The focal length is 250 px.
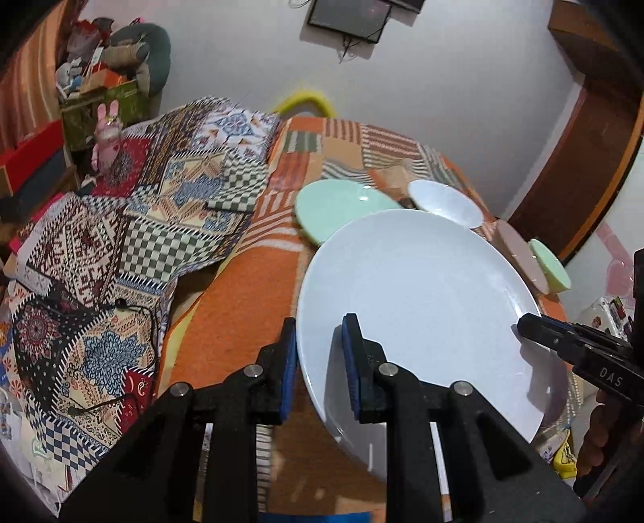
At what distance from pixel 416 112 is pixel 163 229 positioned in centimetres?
158.1

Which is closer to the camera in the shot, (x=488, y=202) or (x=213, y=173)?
(x=213, y=173)

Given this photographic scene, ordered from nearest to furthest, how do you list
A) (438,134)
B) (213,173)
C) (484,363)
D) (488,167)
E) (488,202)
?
(484,363) < (213,173) < (438,134) < (488,167) < (488,202)

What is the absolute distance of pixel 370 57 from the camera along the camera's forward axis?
3.401 ft

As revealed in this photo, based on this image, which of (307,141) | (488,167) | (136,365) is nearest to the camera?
(136,365)

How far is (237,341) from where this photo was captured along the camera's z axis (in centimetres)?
20.3

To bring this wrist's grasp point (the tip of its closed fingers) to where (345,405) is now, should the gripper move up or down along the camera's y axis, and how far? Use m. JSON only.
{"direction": "down", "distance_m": 0.028}

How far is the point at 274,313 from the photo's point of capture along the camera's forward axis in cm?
23.1

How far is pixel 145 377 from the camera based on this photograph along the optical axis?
21.2cm

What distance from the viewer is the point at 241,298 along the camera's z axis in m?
0.239

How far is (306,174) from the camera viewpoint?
0.513 m

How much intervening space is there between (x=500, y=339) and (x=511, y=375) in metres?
0.031

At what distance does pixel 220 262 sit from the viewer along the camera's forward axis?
1.067 ft

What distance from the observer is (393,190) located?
453 mm

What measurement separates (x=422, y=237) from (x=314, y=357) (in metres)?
0.119

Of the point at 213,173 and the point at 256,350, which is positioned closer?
the point at 256,350

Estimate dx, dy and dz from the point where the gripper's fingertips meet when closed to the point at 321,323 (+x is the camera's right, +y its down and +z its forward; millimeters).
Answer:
(0, -4, -12)

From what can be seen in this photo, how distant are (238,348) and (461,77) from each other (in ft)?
6.053

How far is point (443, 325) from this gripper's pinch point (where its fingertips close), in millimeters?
82

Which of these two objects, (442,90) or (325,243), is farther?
(442,90)

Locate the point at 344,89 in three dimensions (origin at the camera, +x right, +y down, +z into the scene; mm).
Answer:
(128, -1000, 1190)

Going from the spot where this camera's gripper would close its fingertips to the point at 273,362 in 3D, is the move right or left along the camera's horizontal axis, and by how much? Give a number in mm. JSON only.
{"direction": "left", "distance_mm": 18}

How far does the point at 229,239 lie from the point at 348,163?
387mm

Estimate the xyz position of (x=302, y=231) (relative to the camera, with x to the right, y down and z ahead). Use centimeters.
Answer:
(-2.5, -3.7, 31.4)

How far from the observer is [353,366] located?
0.082 metres

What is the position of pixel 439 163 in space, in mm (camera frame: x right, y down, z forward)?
(386, -320, 711)

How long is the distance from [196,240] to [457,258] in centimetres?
39.5
